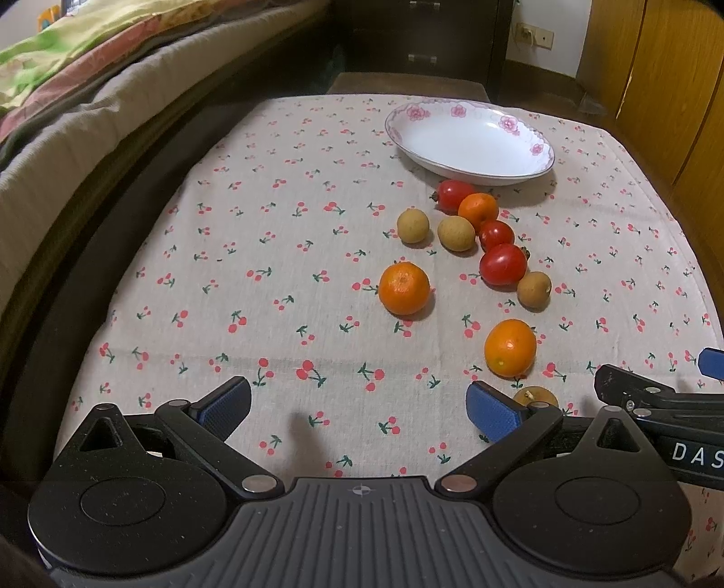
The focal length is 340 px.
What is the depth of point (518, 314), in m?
0.226
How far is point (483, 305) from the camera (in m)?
0.231
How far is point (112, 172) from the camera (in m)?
0.233
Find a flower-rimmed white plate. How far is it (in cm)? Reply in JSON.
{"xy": [458, 139], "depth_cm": 34.9}
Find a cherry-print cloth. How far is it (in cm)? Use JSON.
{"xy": [254, 276], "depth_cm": 24.6}
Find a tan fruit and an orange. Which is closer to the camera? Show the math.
Tan fruit: pixel (456, 233), depth ≈ 24.5 cm
Orange: pixel (403, 291), depth ≈ 21.0 cm
Depths: 21.0 < 24.5
Closer to the camera: orange
